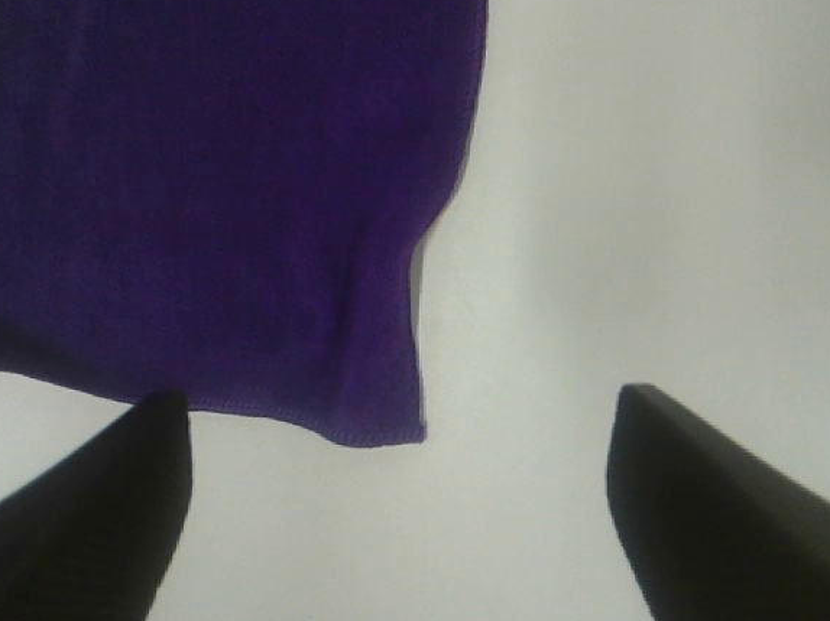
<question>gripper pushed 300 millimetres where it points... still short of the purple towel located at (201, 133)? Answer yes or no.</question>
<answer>No</answer>
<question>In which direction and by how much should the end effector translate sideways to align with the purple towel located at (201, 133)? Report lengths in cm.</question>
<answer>6.8 centimetres left, more or less.</answer>
